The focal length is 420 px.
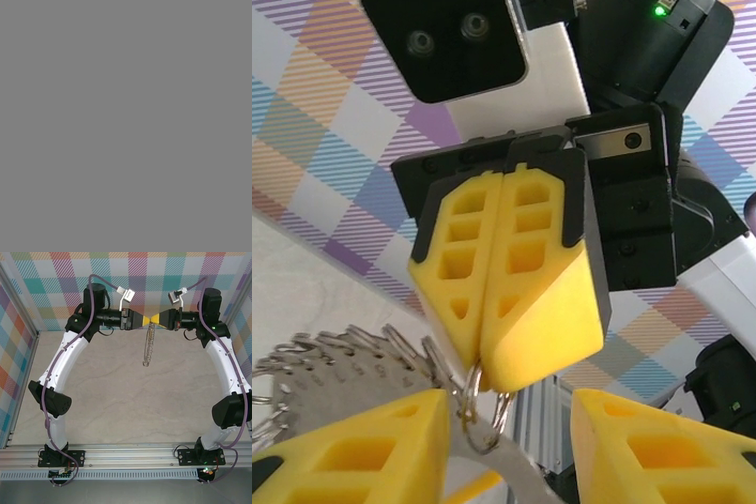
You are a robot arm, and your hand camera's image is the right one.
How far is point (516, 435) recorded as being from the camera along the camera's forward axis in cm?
69.0

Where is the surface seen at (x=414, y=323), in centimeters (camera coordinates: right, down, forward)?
(-15.3, 12.2, 72.0)

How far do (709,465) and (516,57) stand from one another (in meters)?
0.117

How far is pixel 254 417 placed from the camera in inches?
18.41

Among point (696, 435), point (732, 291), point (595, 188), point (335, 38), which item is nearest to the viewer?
point (696, 435)

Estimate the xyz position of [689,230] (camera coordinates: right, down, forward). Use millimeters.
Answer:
(102, -12, 229)

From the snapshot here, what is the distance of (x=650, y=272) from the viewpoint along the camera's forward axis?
161 mm

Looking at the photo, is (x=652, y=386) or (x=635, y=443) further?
(x=652, y=386)

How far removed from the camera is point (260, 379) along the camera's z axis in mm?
499

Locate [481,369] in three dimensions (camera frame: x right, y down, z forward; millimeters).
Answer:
(-5, 26, 94)

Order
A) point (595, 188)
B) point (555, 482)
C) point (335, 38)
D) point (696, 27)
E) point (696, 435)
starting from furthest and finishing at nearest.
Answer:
point (555, 482)
point (335, 38)
point (696, 27)
point (595, 188)
point (696, 435)

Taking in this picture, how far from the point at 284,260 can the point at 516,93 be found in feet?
1.951

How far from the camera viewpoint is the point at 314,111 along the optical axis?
636 mm

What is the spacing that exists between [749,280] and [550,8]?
0.230 meters

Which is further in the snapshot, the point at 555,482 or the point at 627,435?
the point at 555,482

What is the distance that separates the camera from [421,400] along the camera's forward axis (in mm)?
83

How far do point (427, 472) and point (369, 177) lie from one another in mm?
666

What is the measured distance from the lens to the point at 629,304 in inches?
29.93

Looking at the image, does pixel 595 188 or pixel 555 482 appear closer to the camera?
pixel 595 188

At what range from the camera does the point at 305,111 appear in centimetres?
63.8

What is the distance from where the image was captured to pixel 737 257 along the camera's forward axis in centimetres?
26.1

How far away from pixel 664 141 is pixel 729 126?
52.4cm

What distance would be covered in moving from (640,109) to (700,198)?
10.9cm
